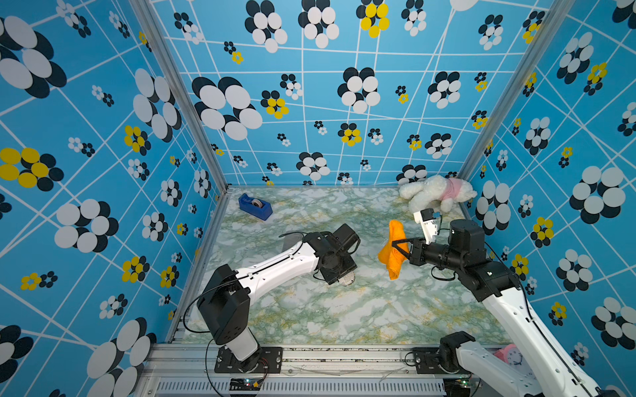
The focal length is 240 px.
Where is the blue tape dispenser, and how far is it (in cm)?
(262, 210), 107.2 cm
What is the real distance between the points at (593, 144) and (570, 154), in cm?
6.9
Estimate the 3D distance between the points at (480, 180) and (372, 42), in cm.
74.9
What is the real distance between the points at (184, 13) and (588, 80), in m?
1.141
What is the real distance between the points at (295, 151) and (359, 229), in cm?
45.4
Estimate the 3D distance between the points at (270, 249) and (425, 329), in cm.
63.8
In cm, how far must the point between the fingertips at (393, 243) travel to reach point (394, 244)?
1.2
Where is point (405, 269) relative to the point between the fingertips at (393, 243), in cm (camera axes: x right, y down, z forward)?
11.6, 13.4, 23.8
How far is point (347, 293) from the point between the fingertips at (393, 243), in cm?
29.8
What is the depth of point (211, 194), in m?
1.168
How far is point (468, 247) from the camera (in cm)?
53.1
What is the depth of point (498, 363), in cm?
55.6
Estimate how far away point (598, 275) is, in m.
0.623
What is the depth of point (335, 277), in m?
0.719
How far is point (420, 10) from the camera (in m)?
0.730
